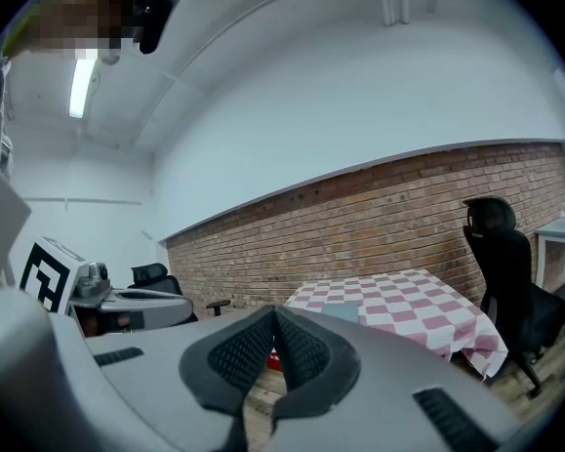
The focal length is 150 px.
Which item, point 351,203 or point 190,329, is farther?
point 351,203

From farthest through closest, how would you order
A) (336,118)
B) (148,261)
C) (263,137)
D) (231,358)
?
(148,261), (263,137), (336,118), (231,358)

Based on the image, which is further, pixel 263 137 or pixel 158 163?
pixel 158 163

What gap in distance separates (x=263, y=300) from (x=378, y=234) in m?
1.033

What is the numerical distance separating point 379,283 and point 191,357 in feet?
3.007

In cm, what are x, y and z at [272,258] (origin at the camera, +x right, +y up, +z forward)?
(-7.8, -26.1, 117.4)

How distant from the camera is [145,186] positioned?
6.533ft

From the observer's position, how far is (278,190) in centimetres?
102.3

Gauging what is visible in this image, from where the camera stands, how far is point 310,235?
104.1 cm

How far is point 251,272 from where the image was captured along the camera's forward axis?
126.8 cm

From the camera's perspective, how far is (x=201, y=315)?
5.428ft

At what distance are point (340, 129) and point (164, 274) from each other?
1819mm

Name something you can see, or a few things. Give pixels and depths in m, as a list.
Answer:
- notebook [343, 311]: 0.532 m

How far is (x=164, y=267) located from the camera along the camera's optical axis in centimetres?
110.9

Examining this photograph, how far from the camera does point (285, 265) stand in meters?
1.122

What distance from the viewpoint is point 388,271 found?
0.807 m

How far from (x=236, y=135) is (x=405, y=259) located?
5.316 feet

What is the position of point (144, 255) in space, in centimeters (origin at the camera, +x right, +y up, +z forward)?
(-220.5, -45.6, 179.3)
